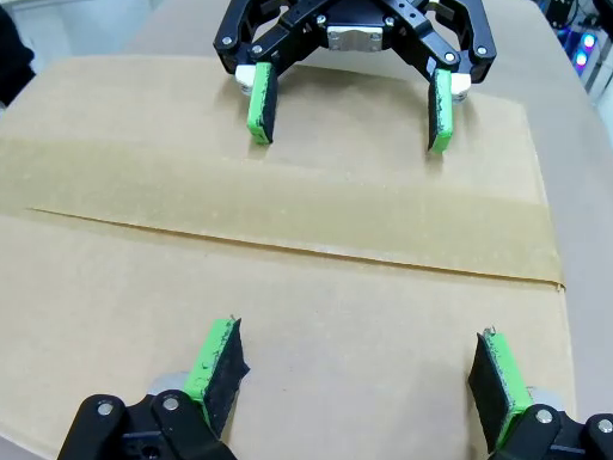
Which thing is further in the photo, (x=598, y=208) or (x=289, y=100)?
(x=598, y=208)

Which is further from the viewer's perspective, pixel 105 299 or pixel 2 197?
pixel 2 197

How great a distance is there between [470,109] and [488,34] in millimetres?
48

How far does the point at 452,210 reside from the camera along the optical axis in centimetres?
18.5

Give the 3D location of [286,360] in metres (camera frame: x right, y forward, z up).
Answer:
(-0.007, 0.146, -0.045)

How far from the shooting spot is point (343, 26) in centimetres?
20.8

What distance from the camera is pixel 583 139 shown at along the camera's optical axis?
0.387 metres

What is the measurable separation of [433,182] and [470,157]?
1.18 inches

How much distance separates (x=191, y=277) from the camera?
0.165m

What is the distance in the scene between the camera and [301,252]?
172 millimetres

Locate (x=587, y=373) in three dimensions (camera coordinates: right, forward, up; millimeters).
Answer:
(189, 241, -99)

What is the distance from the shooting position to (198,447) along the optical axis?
8.0 centimetres

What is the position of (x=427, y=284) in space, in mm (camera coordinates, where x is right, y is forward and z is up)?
(47, 163, -21)

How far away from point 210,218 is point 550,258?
14.8 cm

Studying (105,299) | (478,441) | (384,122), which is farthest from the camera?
(384,122)

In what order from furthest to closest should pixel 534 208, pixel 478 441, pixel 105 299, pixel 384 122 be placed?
pixel 384 122, pixel 534 208, pixel 105 299, pixel 478 441

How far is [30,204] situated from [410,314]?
0.184 meters

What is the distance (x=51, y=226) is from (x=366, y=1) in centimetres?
19.6

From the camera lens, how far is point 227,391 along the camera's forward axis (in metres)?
0.123

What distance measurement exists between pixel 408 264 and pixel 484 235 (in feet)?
0.128

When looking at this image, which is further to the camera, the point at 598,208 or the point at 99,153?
the point at 598,208

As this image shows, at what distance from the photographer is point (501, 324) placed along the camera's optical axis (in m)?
0.152

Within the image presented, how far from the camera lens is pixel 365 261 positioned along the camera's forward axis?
17.0 cm
